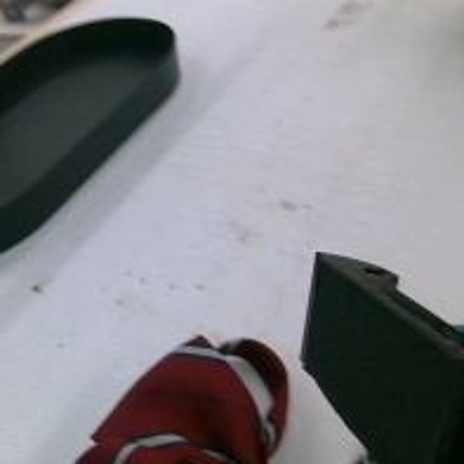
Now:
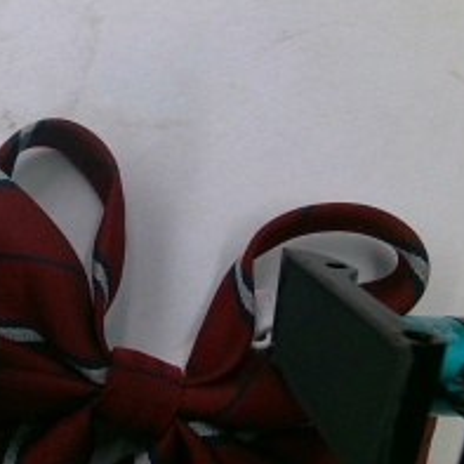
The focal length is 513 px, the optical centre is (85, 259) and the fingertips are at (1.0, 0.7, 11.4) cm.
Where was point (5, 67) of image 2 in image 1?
[221, 308]
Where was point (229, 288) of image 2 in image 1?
out of view
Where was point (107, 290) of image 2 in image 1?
[273, 440]
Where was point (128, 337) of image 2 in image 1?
out of view
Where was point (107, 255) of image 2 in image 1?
[276, 422]
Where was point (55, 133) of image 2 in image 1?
[249, 349]
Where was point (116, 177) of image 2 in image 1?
[285, 380]
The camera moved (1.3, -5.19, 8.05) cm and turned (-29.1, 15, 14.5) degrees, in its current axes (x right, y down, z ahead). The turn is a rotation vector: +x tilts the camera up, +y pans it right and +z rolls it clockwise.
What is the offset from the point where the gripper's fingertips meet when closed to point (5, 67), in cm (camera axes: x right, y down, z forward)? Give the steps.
Same point in image 1: (221, 308)
Lens distortion: small
Without the rotation = (221, 308) rotated by (29.1, -15, -14.5) degrees = (62, 17)
Parallax in x = 62 − 5 = 57 px
Pixels from centre = 62 − 85 = -23 px
Depth = (focal length × move right − pixels from centre × move ahead) ÷ parallax = (513 × 1.3 − (-23) × 8.05) ÷ 57 = (666.9 − (-185.15)) ÷ 57 = 852.05 ÷ 57 = 14.9 cm
Right of the camera = (x − centre x) × depth ÷ focal length = (5 − 85) × 14.9 ÷ 513 = -2.3 cm
Down from the camera = (y − centre y) × depth ÷ focal length = (67 − 259) × 14.9 ÷ 513 = -5.6 cm
From the fingertips = (right, down, depth) − fingertips = (-2.3, -5.6, 14.9) − (1.0, 0.7, 11.4) = (-3.3, -6.3, 3.5) cm
Between the fingers? no
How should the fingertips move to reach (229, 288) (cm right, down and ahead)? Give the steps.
Same point in image 1: out of view, so can't triangulate
Depth ≈ 10.2 cm
Right of the camera = (x − centre x) × depth ÷ focal length = (229 − 85) × 10.2 ÷ 513 = 2.9 cm
Down from the camera = (y − centre y) × depth ÷ focal length = (288 − 259) × 10.2 ÷ 513 = 0.6 cm
From the fingertips = (right, down, depth) − fingertips = (2.9, 0.6, 10.2) − (1.0, 0.7, 11.4) = (1.9, -0.1, -1.2) cm
Between the fingers? yes
